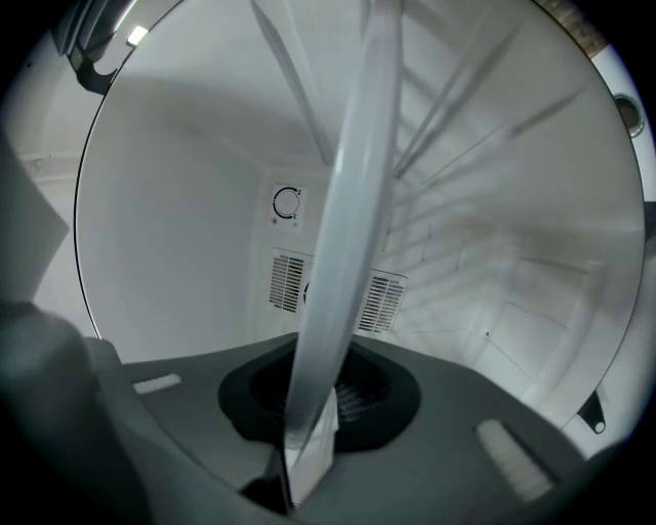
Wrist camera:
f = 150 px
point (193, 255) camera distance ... 12.8 cm.
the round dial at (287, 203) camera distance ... 21.1 cm.
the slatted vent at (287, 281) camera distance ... 22.9 cm.
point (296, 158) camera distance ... 16.5 cm.
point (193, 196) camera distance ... 11.2 cm.
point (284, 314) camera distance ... 23.7 cm.
